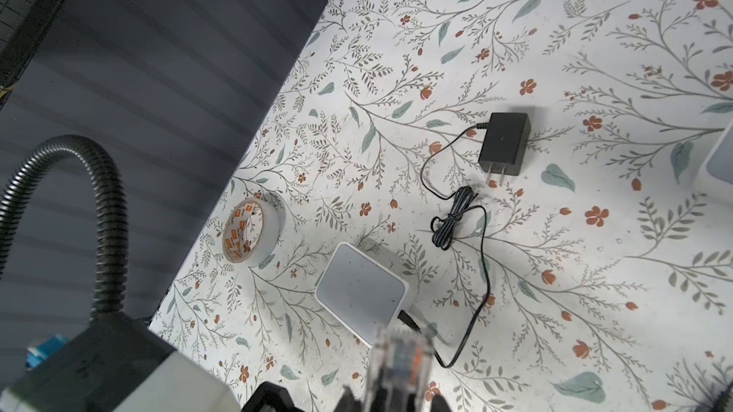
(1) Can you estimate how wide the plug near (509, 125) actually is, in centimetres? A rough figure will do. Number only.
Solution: 4
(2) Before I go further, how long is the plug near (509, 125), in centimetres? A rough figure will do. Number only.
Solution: 5
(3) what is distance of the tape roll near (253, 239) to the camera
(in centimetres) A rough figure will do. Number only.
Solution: 49
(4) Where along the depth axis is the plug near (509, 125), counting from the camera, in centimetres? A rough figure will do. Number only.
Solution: 31
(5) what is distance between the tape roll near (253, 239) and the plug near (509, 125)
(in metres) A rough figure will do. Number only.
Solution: 0.38
